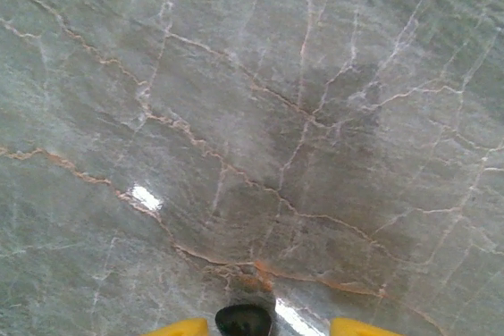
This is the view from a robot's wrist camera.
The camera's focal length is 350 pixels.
Seen from the wrist camera, the black earbud at <245, 332> is offset from the fingertips by 7 millimeters left.
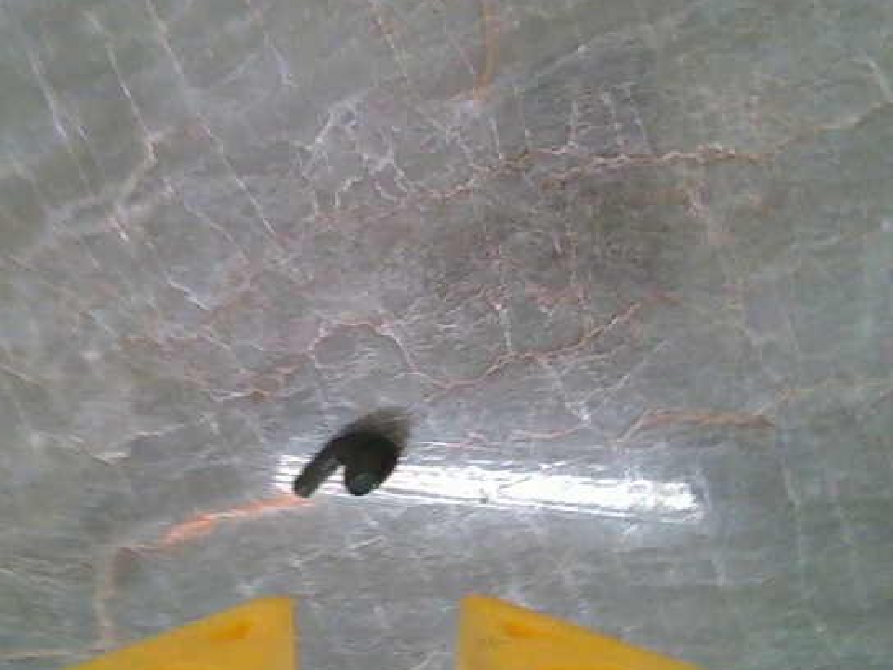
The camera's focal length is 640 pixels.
Seen from the wrist camera, the black earbud at <355, 455> is offset from the fingertips by 5 millimeters left.
